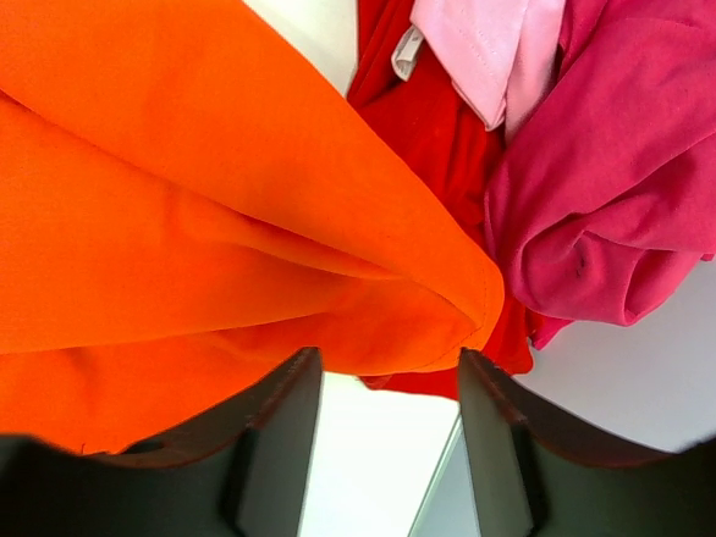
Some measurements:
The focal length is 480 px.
In terms of horizontal position, is the pale pink cloth at pixel column 495, row 45 to the right of the gripper? yes
Hey, is the orange cloth at pixel column 208, row 219 off to the right of your fingertips? no
do the fingertips overshoot the pale pink cloth at pixel column 495, row 45 when the gripper goes 73 mm forward? no
Up or down: where is the orange cloth at pixel column 208, row 219 in the image relative to the pale pink cloth at pixel column 495, row 45? down
Would the fingertips stop short of the orange cloth at pixel column 208, row 219 with the gripper advancing 40 mm? yes
